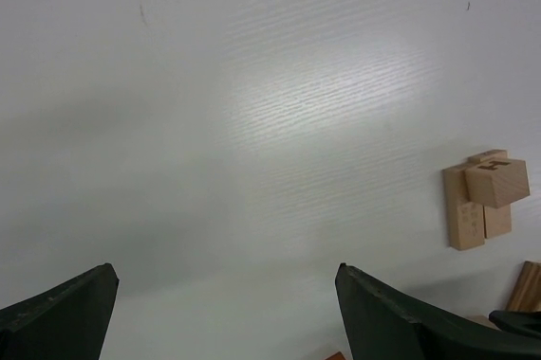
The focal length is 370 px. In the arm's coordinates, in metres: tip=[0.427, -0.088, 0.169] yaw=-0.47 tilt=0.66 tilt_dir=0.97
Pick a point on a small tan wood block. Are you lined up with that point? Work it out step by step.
Small tan wood block: pixel (463, 214)
Where the gripper would land if it went straight down: (211, 208)
Offset right in the picture ~ 0.217 m
Offset up in the picture ~ -0.008 m
Picture right, in the arm's axes = (cos(yaw), sin(yaw)) = (cos(-0.47), sin(-0.47)) = (0.892, -0.453)
Picture up, in the arm's axes = (-sin(yaw), cos(yaw)) = (0.453, 0.892)
Move = offset right * picture right + offset up * picture up = 0.217 * (0.892, -0.453) + (-0.008) * (0.453, 0.892) = (0.190, -0.105) m
New position = tip + move = (0.427, -0.088) + (0.190, -0.105) = (0.617, -0.193) m
Length of the move = sqrt(0.190**2 + (-0.105)**2) = 0.217 m
Lined up (within 0.02 m)? 0.217 >= 0.02, so no
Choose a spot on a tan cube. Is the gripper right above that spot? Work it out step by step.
Tan cube: pixel (497, 181)
Where the gripper would land if it went straight down: (211, 208)
Offset right in the picture ~ 0.219 m
Offset up in the picture ~ 0.022 m
Picture right, in the arm's axes = (cos(yaw), sin(yaw)) = (cos(-0.47), sin(-0.47)) = (0.892, -0.453)
Picture up, in the arm's axes = (-sin(yaw), cos(yaw)) = (0.453, 0.892)
Move = offset right * picture right + offset up * picture up = 0.219 * (0.892, -0.453) + 0.022 * (0.453, 0.892) = (0.205, -0.080) m
New position = tip + move = (0.427, -0.088) + (0.205, -0.080) = (0.632, -0.168) m
Length of the move = sqrt(0.205**2 + (-0.080)**2) = 0.220 m
Lined up (within 0.02 m)? 0.220 >= 0.02, so no
